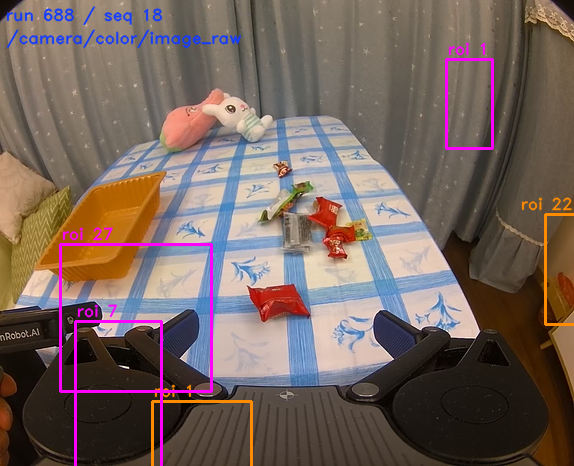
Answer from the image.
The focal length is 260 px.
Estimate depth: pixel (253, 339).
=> Measured from the camera, pixel (253, 339) is 294 millimetres away.
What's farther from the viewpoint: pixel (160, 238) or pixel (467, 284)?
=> Between pixel (160, 238) and pixel (467, 284), the more distant from the lens is pixel (467, 284).
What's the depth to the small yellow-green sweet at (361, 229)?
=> In camera coordinates, the small yellow-green sweet at (361, 229) has a depth of 401 millimetres.
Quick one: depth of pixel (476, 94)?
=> The distance between the lens and pixel (476, 94) is 777 millimetres.
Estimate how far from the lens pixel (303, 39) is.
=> The distance between the camera and pixel (303, 39) comes out to 745 millimetres.
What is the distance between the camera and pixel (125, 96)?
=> Looking through the camera, pixel (125, 96) is about 791 millimetres away.
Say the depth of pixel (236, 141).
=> In this image, the depth of pixel (236, 141) is roughly 754 millimetres.
